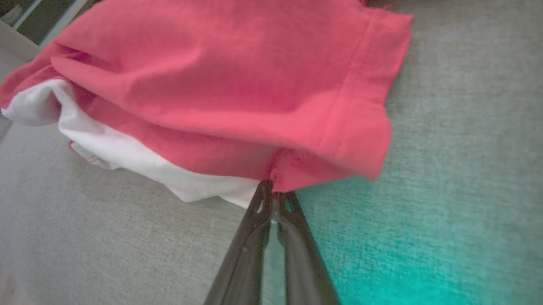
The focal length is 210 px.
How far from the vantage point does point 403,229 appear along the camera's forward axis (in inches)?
3.01

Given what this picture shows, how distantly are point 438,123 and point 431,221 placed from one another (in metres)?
0.039

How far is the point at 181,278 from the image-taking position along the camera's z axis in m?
0.108

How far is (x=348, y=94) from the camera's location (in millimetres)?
88

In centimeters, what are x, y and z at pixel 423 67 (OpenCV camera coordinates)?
(6.7, -4.5, 9.0)

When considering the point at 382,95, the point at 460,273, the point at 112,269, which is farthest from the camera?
the point at 112,269

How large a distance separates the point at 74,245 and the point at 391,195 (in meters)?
0.219

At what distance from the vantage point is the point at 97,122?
0.115m

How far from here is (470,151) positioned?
0.244 feet

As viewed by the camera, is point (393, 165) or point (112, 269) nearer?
point (393, 165)

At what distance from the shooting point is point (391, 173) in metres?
0.083

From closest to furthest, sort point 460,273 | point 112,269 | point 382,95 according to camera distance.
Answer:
point 460,273, point 382,95, point 112,269

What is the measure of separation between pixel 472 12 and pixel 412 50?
3.3 cm

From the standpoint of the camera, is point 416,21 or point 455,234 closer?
point 455,234

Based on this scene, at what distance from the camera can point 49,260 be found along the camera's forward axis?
0.554ft

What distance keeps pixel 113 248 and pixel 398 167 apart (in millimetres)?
172

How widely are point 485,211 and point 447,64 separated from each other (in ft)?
0.204

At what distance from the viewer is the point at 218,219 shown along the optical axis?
0.108 metres

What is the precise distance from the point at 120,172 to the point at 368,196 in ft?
0.536

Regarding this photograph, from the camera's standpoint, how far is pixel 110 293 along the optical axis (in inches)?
5.06

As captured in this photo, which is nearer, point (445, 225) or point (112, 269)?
point (445, 225)

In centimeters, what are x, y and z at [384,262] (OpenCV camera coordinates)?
(4.2, 3.5, 7.7)

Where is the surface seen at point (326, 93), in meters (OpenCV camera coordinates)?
(0.024, -0.034, 0.091)
